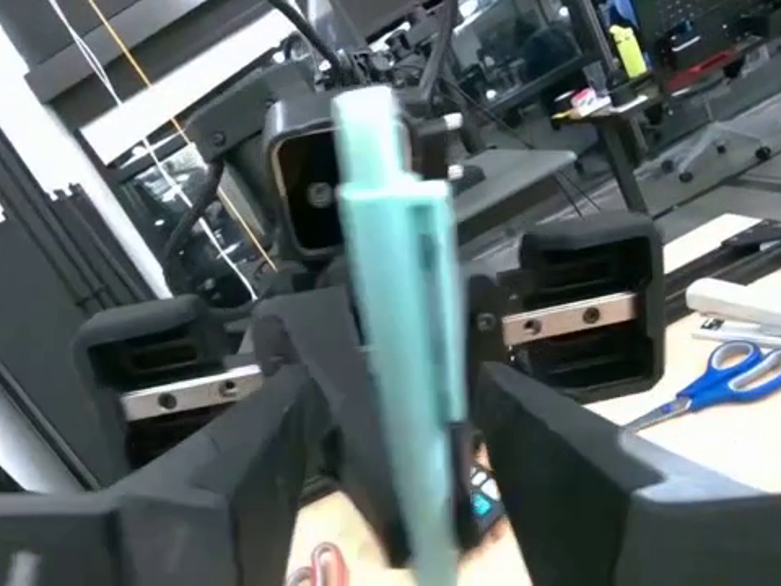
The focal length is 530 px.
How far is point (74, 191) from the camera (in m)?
3.286
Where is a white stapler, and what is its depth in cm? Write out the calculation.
Pixel: (747, 316)
Endpoints: (753, 342), (760, 293)
Size in pixels = √((760 - 753)² + (342 - 293)²) = 49 px
Physical size ≈ 4.8 cm
Depth = focal length × physical size / size in pixels = 530 × 4.8 / 49 = 51.9 cm
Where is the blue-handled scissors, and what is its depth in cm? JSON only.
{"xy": [739, 363], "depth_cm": 48.2}
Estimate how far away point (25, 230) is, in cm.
56.0
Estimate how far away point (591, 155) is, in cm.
341.5
